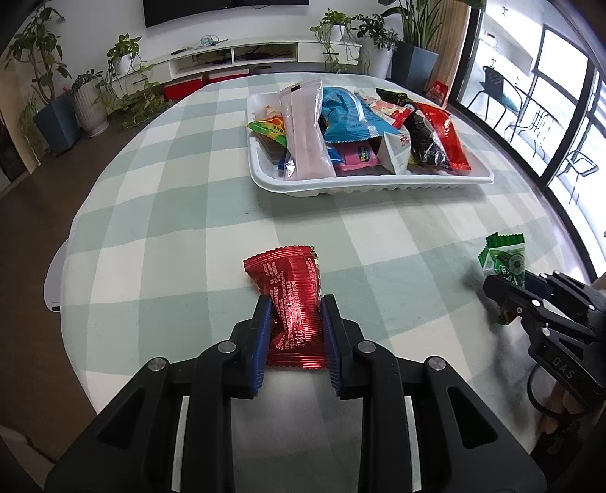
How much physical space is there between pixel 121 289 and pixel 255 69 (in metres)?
2.019

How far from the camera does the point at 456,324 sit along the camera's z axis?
13.7 cm

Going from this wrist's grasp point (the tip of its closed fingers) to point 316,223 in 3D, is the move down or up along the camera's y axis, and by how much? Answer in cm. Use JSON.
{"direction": "up", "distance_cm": 5.1}

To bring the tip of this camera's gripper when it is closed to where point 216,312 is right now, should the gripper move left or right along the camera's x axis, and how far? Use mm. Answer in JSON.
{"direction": "left", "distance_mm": 51}

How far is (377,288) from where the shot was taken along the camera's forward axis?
155mm

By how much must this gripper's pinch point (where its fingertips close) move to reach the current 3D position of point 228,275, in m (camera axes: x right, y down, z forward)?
(-0.047, -0.012, 0.027)

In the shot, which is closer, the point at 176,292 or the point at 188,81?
the point at 176,292

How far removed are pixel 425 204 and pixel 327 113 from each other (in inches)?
5.12

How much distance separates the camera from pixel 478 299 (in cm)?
14.8

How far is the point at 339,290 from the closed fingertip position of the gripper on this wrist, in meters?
0.039

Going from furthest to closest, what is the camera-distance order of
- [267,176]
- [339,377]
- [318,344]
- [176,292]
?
1. [267,176]
2. [176,292]
3. [318,344]
4. [339,377]

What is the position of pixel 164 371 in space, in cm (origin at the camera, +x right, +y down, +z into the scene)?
(-4.4, 4.3, 6.2)

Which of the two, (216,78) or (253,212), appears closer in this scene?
(253,212)

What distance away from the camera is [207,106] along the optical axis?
31.7 cm

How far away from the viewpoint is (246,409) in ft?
0.354

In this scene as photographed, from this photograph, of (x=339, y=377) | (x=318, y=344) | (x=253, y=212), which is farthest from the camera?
(x=253, y=212)

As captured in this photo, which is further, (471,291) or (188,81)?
(188,81)

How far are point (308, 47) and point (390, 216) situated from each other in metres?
1.857

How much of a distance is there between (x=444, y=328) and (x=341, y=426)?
0.098 m

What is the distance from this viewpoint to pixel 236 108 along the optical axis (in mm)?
309

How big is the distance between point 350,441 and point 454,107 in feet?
9.726

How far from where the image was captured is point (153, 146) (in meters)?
0.254

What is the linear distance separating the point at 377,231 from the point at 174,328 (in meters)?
0.169

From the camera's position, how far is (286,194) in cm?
20.0

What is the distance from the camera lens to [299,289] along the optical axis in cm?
12.6

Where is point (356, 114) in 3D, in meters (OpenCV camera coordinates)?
(0.060, -0.126, 0.200)

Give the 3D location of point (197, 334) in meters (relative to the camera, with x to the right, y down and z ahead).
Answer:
(-0.062, 0.058, 0.132)
